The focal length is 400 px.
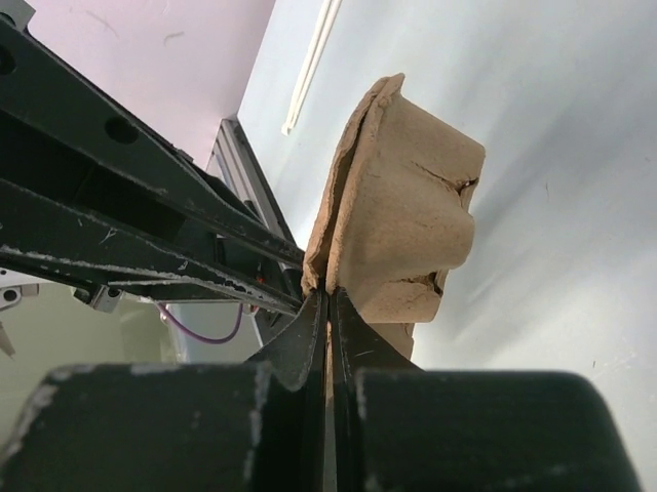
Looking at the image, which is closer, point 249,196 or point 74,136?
point 74,136

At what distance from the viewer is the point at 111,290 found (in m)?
0.174

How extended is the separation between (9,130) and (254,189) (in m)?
0.495

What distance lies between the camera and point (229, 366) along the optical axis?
3.5 centimetres

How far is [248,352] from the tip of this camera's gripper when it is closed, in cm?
52.2

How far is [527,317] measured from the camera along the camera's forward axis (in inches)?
10.52

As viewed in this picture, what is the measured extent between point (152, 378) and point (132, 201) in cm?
12.0

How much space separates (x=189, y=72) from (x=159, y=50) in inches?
2.16

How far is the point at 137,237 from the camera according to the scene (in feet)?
0.422

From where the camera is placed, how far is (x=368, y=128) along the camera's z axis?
13.8cm

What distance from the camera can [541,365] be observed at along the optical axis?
25.9 cm

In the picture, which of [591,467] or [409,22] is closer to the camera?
[591,467]

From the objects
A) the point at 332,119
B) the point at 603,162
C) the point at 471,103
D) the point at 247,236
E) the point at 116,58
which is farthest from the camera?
the point at 116,58

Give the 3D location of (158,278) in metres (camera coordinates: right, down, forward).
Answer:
(-0.064, 0.011, 0.147)

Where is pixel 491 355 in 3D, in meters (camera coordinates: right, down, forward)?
(0.114, 0.077, 0.288)

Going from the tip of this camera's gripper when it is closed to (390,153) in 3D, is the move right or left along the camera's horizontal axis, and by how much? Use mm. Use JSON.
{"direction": "right", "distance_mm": 22}

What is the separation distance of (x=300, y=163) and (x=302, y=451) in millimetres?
481

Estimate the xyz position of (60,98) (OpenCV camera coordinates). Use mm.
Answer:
(-80, -44, 116)

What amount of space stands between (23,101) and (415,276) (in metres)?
0.141

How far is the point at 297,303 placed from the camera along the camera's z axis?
0.487ft

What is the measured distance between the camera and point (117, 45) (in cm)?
59.1

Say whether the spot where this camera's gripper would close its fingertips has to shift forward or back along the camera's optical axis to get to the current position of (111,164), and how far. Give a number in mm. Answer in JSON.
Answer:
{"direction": "back", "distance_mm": 26}

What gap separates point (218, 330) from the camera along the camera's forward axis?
0.749 meters

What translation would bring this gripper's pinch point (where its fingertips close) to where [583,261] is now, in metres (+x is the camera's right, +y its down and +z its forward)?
(0.152, -0.009, 0.090)

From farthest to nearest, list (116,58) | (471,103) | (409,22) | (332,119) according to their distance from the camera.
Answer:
(116,58) > (332,119) > (409,22) > (471,103)

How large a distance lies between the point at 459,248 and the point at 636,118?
14.9 cm

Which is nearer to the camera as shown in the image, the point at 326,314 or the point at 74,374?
the point at 74,374
